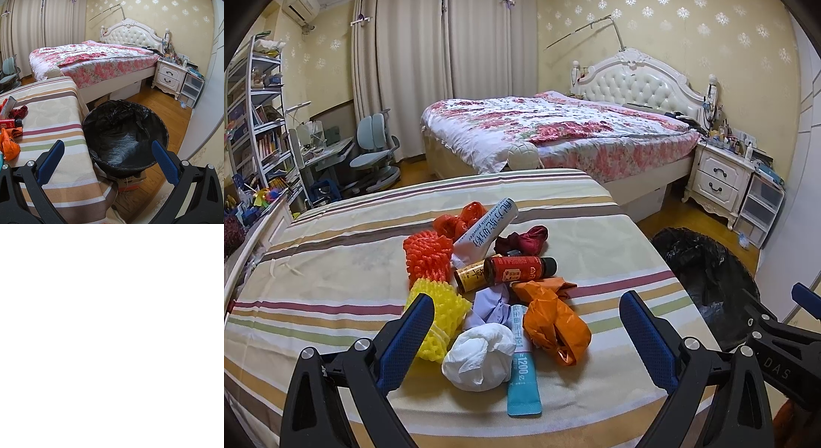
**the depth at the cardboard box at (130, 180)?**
That's 41.4 centimetres.

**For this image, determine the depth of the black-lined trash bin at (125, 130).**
It's roughly 41.5 centimetres from the lens.

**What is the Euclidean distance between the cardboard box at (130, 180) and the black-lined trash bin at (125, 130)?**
I'd say 24.7 centimetres.

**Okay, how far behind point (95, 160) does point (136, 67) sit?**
Approximately 97.5 centimetres.

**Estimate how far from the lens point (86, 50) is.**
That's 109.1 centimetres.

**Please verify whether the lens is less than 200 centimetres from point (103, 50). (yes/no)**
Yes

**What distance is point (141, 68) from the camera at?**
Estimated at 127.9 centimetres.

